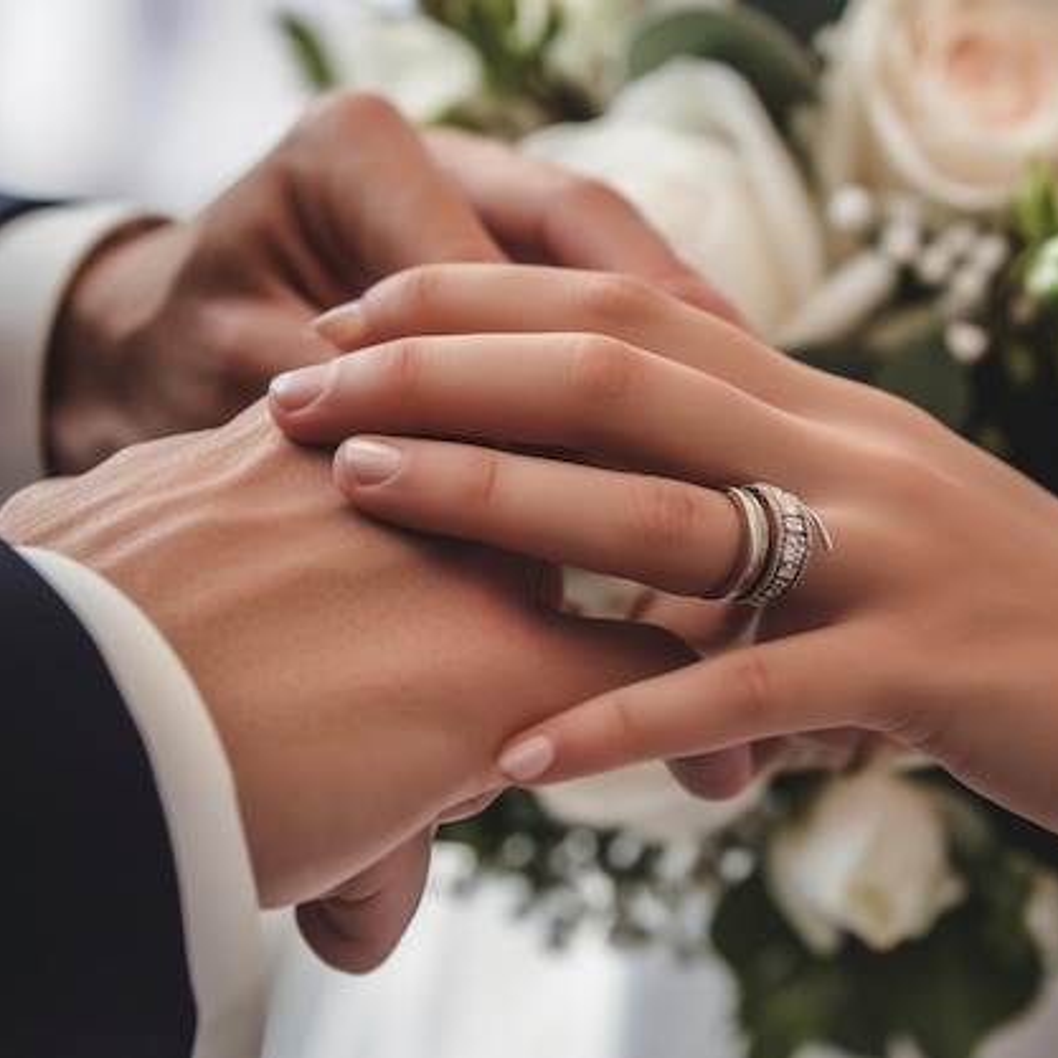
Input: What depth does the camera see the silver ring at column 772, row 544 at in mm?
Output: 461 mm
Input: Distance of the surface at column 407, row 381 from the lens in mm?
Output: 467 mm
Input: How far is the surface at column 485, row 564 from me, looking through this camera in mm?
Output: 474 mm
Input: I want to know how far the surface at column 907, row 79 is from the camera. Use mm.
Output: 573 mm
Input: Where along the depth axis is the surface at column 612, row 366, counting from the camera in mm?
Output: 465 mm
